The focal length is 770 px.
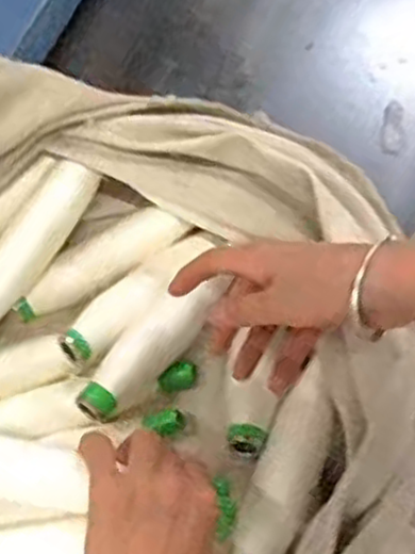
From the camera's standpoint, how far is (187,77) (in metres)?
1.384

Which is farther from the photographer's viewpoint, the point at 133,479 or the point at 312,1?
the point at 312,1

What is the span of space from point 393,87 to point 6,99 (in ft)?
3.419

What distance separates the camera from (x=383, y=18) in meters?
1.457

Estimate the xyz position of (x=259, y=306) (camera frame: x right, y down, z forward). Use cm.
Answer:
(2.7, 1.7, 43.5)

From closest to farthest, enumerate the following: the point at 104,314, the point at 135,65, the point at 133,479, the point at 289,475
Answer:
the point at 133,479, the point at 289,475, the point at 104,314, the point at 135,65

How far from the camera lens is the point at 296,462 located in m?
0.494

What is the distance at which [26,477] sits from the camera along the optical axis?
1.455 feet

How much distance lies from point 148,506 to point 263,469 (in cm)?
11.1

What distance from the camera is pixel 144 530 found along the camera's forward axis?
397mm

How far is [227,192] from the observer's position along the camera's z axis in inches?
20.56

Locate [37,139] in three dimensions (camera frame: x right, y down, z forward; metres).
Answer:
(-0.114, -0.091, 0.519)

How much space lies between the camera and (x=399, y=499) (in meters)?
0.471

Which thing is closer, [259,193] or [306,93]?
[259,193]

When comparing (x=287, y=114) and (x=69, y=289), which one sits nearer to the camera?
(x=69, y=289)

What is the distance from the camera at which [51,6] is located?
48.24 inches

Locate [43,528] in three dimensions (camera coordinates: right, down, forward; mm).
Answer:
(-98, 151, 443)

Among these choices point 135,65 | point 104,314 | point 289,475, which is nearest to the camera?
point 289,475

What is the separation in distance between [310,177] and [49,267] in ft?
0.636

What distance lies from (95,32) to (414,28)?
54.8 cm

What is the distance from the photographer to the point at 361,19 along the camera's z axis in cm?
144.1

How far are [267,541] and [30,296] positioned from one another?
236 millimetres
